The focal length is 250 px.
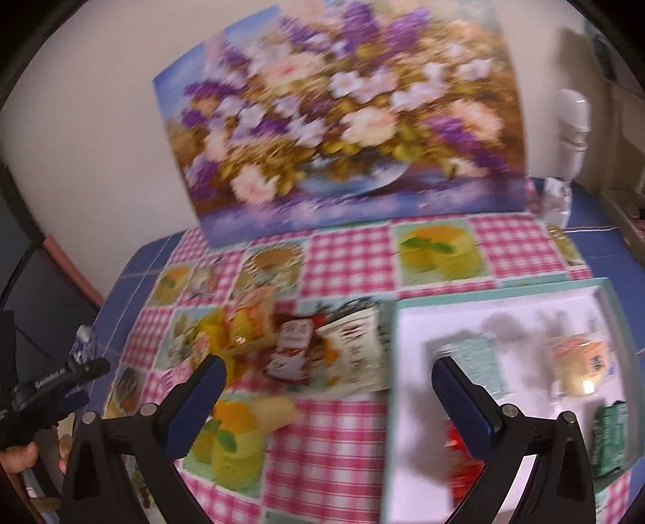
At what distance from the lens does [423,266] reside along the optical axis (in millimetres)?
291

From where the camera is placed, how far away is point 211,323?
10.89 inches

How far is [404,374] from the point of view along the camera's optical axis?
0.214m

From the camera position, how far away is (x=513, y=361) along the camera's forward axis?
182 mm

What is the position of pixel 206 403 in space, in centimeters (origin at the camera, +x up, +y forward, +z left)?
(-4.7, 8.2, 4.8)

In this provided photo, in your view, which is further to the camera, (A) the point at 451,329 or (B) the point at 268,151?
(B) the point at 268,151

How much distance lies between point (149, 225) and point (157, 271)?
8.76 inches

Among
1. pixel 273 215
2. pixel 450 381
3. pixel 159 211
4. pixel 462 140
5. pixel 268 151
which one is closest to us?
pixel 450 381

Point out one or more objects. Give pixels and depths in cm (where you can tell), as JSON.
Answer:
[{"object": "white tray", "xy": [407, 455], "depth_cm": 16.5}, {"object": "white packet", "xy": [355, 348], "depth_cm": 23.0}, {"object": "red packet", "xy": [292, 350], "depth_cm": 24.2}, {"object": "white bottle", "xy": [572, 129]}]

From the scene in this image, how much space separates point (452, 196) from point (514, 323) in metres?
0.207

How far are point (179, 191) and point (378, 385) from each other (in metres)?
0.606

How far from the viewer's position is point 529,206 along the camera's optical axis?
0.979ft

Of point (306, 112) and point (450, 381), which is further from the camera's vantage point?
point (306, 112)

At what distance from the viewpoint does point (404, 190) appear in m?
0.332

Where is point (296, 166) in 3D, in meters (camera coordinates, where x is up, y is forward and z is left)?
(0.178, 0.343, 0.045)

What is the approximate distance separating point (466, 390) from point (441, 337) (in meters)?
0.163

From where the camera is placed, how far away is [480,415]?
0.203 feet

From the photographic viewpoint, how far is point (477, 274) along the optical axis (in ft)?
0.847
